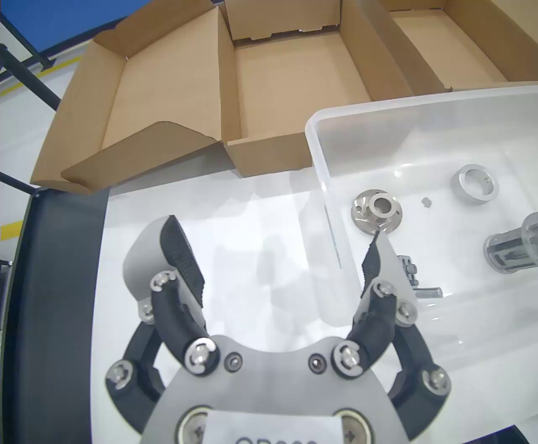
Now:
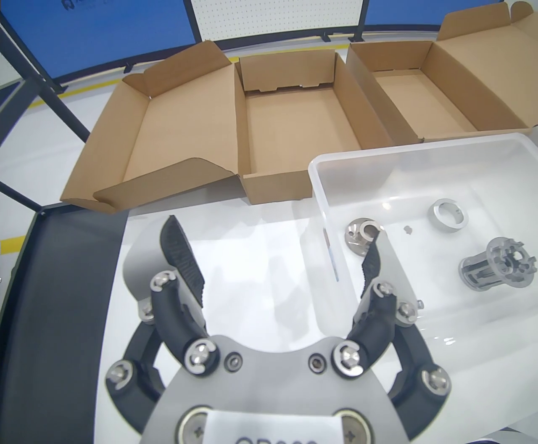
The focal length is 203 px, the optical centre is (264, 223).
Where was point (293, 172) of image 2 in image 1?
[287, 135]
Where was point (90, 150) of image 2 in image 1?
[59, 123]
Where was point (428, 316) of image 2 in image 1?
[445, 303]
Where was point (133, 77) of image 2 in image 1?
[104, 35]
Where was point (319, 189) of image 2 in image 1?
[318, 157]
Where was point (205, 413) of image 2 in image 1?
on the gripper
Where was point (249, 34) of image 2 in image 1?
out of view
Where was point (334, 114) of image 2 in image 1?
[341, 62]
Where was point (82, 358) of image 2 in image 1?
[85, 340]
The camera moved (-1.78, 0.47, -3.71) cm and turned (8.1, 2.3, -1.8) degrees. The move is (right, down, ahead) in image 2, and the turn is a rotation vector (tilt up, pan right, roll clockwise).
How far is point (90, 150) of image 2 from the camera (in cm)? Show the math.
Match in image 1: (59, 123)
Lens distortion: too large to triangulate
Depth by eye ≈ 29.8 cm
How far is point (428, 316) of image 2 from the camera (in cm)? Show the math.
Match in image 1: (445, 303)
Lens distortion: too large to triangulate
Depth by eye ≈ 22.4 cm
